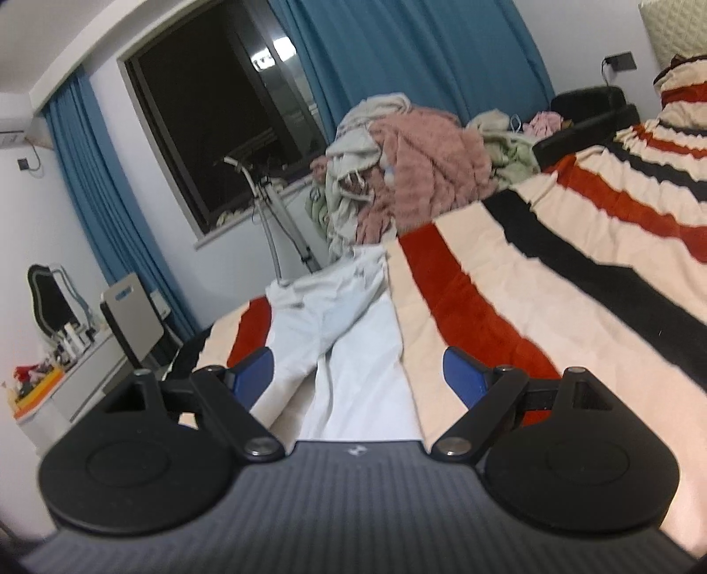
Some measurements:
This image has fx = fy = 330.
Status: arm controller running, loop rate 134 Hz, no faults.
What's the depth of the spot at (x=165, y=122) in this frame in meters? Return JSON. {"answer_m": 1.64}
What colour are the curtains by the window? Blue
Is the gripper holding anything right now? No, the gripper is open and nothing is between its fingers.
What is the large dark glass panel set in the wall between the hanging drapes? It is a window.
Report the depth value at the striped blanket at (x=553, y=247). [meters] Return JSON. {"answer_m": 0.47}
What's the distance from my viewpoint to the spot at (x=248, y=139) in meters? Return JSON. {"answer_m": 1.77}
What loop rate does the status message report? The reported loop rate is 134 Hz.
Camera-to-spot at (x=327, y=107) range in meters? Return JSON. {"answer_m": 1.56}
